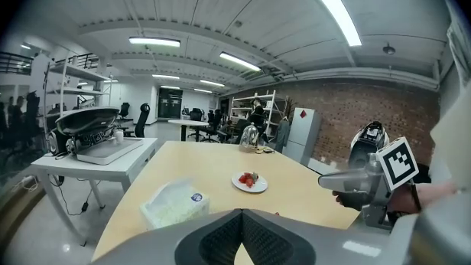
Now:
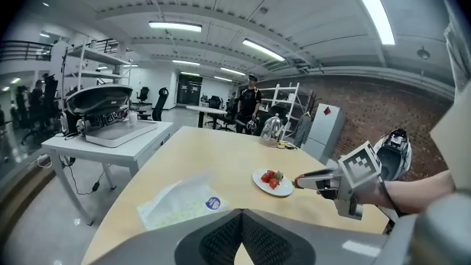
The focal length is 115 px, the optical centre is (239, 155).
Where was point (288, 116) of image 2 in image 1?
[268, 122]
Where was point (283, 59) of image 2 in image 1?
[259, 69]
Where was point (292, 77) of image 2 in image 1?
[268, 85]
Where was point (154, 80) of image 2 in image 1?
[134, 94]
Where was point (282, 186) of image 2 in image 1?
[258, 184]
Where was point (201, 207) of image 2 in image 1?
[189, 201]
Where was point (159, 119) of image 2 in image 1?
[142, 134]
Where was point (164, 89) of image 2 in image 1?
[146, 105]
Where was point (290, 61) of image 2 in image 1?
[266, 70]
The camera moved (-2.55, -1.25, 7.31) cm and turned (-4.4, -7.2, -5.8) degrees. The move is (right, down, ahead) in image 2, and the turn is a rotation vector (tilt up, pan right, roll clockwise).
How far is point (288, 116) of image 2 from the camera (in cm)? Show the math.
Match in image 1: (268, 122)
Lens distortion: small
Without the rotation = (268, 122) rotated by (4.4, 7.2, 5.8) degrees = (289, 115)
Shift in x = 289 - 288 = 1 px, too small to triangulate
Estimated depth ~ 307.6 cm
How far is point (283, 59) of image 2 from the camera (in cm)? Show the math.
Match in image 1: (259, 69)
Lens distortion: too large to triangulate
Estimated depth ~ 238.0 cm
